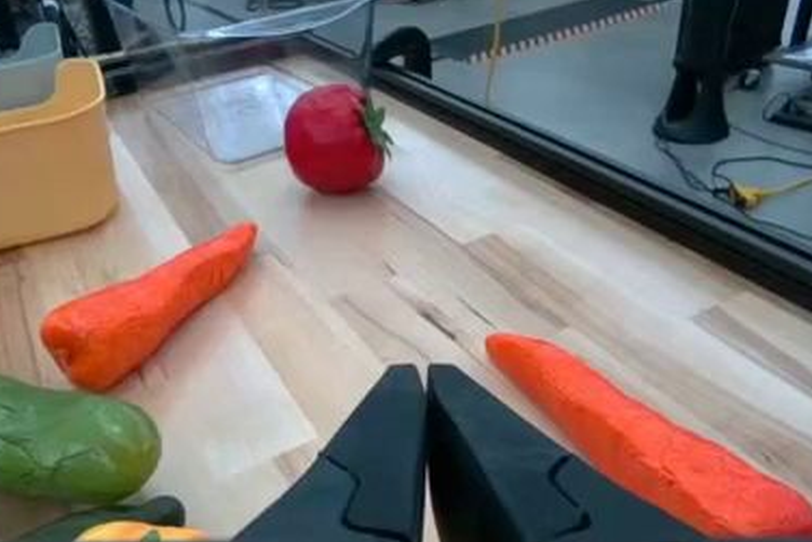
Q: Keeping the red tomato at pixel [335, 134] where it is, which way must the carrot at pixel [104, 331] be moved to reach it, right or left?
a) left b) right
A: b)
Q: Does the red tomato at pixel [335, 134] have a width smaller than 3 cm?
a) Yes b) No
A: b)
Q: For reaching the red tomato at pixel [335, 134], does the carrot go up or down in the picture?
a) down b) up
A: b)
